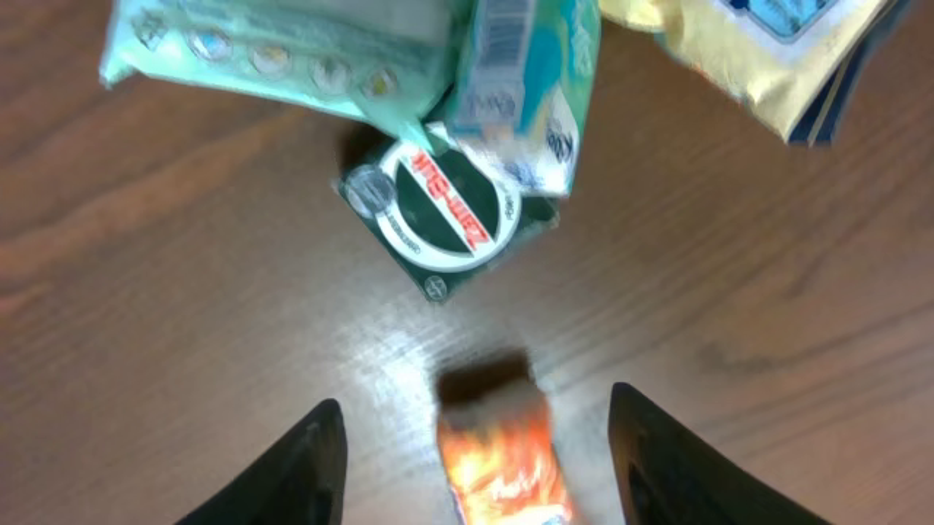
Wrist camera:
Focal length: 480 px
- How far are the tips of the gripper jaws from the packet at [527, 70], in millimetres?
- 96 mm.
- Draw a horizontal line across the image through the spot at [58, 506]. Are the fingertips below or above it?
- Above.
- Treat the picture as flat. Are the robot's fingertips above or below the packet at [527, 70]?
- Below.
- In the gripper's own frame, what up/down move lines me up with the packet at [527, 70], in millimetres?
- Up 65 mm.
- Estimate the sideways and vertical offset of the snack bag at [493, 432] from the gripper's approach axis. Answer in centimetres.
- Right 1.4 cm; down 9.5 cm.
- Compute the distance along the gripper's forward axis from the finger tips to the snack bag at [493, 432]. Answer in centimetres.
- 9.7 cm.
